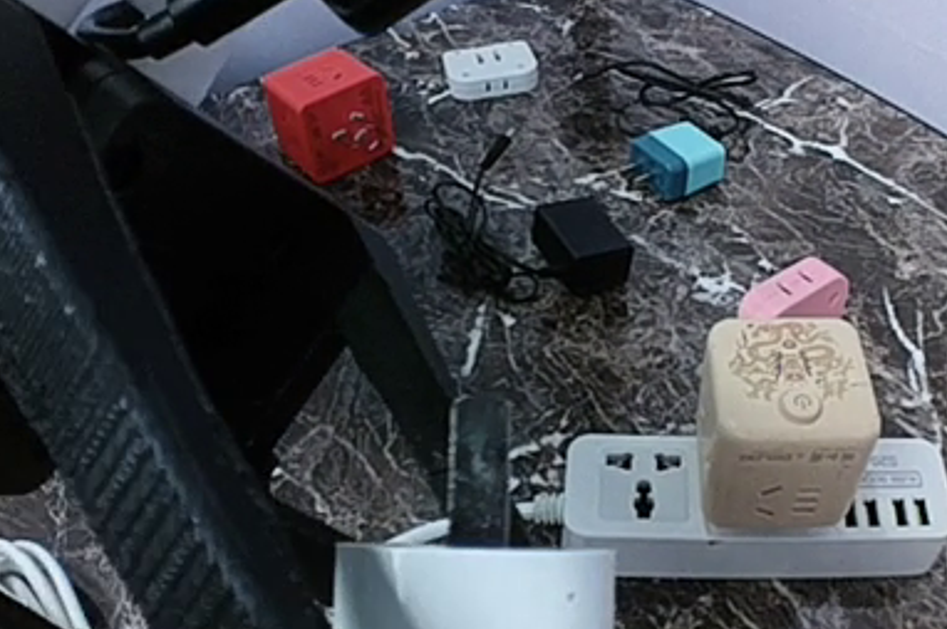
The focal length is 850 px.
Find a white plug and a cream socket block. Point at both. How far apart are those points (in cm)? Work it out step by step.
White plug: pixel (487, 73), depth: about 58.9 cm
Cream socket block: pixel (792, 422), depth: about 25.9 cm
Difference in the image plane: about 22.5 cm
Depth difference = 58.9 - 25.9 = 33.0 cm
Total distance = sqrt(difference in the image plane^2 + depth difference^2) = sqrt(22.5^2 + 33.0^2) = 39.9 cm
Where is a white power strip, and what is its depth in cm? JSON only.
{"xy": [630, 496], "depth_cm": 31.7}
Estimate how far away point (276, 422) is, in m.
0.146
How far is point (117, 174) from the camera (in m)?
0.105
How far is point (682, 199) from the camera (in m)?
0.491
